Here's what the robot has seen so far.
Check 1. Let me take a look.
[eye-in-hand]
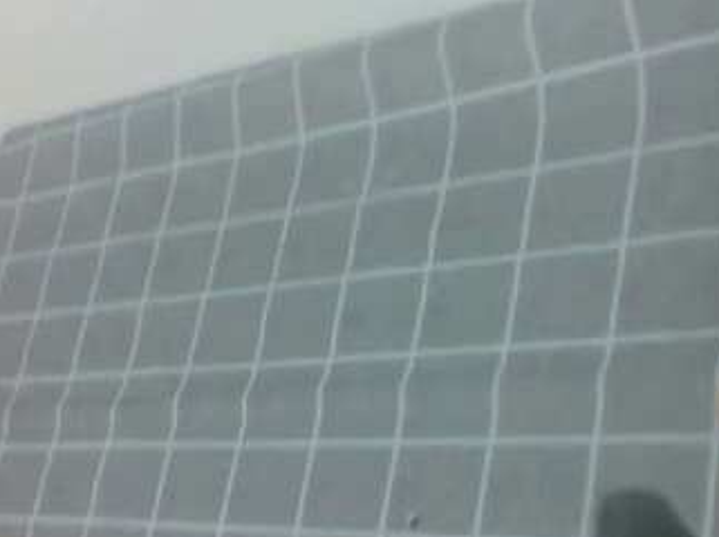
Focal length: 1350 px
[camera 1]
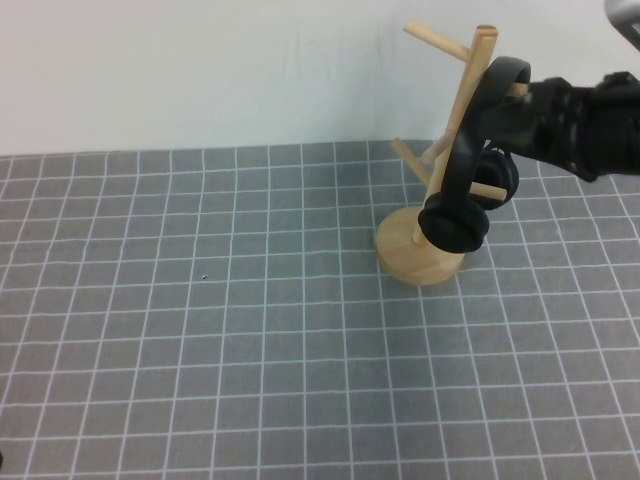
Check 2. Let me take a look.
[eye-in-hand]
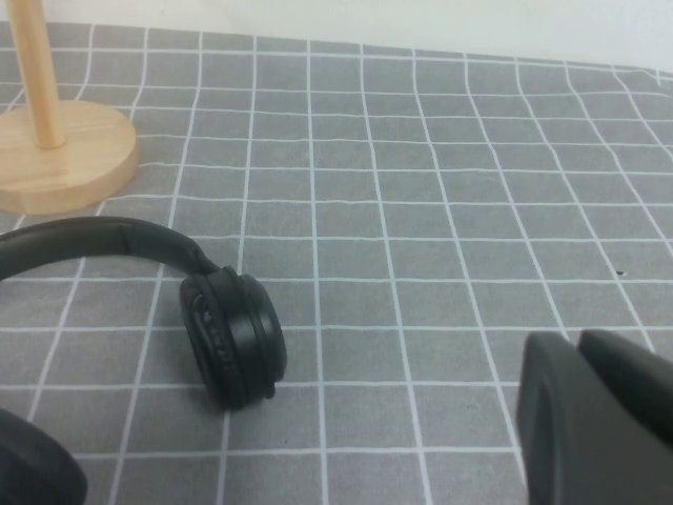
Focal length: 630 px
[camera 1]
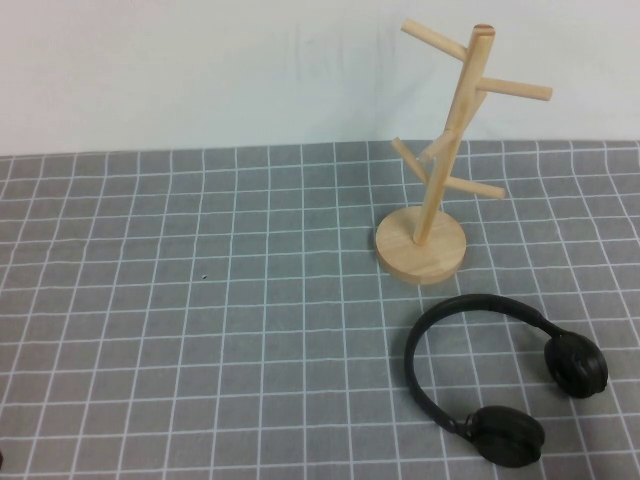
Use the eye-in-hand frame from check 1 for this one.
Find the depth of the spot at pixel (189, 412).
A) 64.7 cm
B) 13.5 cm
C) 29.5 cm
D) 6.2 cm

A

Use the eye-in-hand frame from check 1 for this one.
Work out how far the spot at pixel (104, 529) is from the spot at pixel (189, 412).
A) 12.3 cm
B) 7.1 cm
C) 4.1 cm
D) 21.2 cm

B

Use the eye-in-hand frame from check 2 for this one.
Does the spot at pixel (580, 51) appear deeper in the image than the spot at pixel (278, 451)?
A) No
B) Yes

B

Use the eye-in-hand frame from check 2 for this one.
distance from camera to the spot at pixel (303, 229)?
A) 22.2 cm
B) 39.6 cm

B

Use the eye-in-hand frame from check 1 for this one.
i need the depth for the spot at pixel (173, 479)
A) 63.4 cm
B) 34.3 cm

A

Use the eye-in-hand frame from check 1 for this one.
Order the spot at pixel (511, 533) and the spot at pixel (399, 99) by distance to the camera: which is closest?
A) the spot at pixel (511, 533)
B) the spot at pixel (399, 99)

A

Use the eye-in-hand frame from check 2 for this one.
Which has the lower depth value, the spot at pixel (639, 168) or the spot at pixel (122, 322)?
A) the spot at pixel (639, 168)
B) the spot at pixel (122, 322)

B

